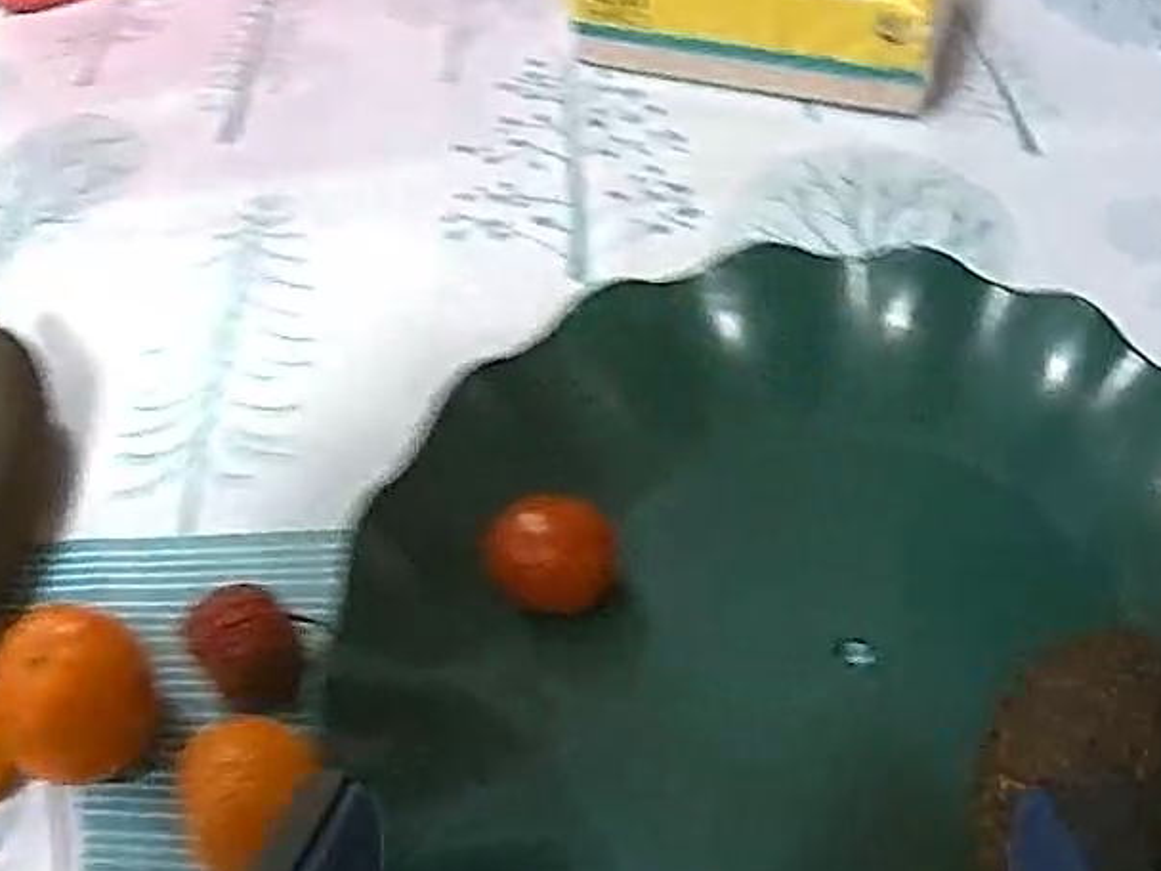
<question>Which way do you tap the dark avocado, left or right in this view, to open the gap between it and the small red tomato at <552, 556>?</question>
<answer>Right</answer>
<question>Measuring distance in pixels from the image's bottom edge, which of the dark avocado or the small red tomato at <552, 556> is farther?</question>
<answer>The small red tomato</answer>
<question>With image rows numbered from the top starting at zero, is the row number of the dark avocado larger than that of the small red tomato at <552, 556>?</question>
<answer>Yes</answer>
<question>After turning this image 90 degrees to the left, is the dark avocado in the bottom or top half?</question>
<answer>Top</answer>
